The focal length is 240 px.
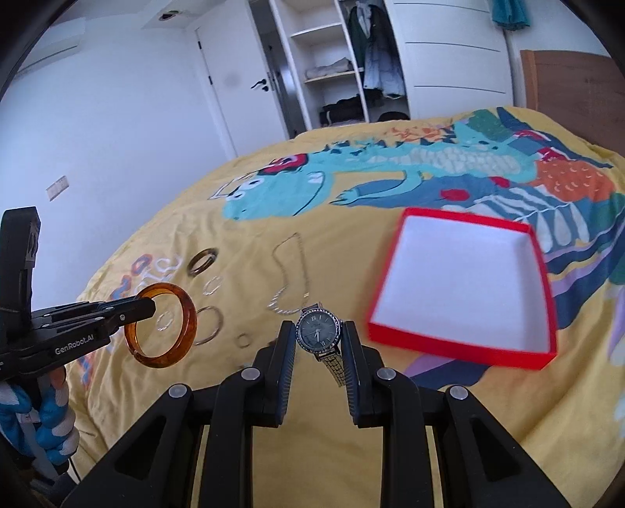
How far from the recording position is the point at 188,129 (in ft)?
5.77

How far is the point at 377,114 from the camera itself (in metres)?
1.56

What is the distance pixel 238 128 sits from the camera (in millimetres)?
1979

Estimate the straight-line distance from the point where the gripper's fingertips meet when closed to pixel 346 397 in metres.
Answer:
0.12

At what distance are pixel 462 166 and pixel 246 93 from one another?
6.322 feet

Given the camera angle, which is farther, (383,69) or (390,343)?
(383,69)

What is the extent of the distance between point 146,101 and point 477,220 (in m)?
2.33

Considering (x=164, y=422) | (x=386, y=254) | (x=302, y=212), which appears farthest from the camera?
(x=302, y=212)

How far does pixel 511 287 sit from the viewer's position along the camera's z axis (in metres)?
0.23

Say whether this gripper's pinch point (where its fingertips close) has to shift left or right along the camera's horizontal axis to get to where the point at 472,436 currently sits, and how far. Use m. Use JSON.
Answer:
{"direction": "right", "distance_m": 0.041}

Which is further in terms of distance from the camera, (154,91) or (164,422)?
(154,91)

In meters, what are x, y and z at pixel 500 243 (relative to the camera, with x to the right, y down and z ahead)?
(0.264, -0.033, 0.276)

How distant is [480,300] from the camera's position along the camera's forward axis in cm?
23.8

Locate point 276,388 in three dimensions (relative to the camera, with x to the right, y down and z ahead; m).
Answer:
(-0.014, 0.041, 0.072)

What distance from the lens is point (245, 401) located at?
64 mm

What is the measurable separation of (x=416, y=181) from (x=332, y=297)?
0.34m

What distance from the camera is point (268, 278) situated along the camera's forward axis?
36.6 centimetres

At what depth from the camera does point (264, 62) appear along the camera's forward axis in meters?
1.31

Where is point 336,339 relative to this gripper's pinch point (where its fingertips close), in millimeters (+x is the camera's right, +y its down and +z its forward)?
(7, -2, -19)

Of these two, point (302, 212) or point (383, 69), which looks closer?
point (302, 212)

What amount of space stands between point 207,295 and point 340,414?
0.29 metres

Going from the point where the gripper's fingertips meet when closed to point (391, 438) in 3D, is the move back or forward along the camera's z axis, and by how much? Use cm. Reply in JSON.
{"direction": "back", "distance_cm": 8.1}

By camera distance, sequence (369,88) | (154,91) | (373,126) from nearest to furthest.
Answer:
(373,126)
(369,88)
(154,91)

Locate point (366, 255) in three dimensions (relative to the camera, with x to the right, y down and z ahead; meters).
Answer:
(0.069, -0.015, 0.342)

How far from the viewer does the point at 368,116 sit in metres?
1.34

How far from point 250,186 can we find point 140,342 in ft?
1.86

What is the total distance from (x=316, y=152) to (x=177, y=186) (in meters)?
1.57
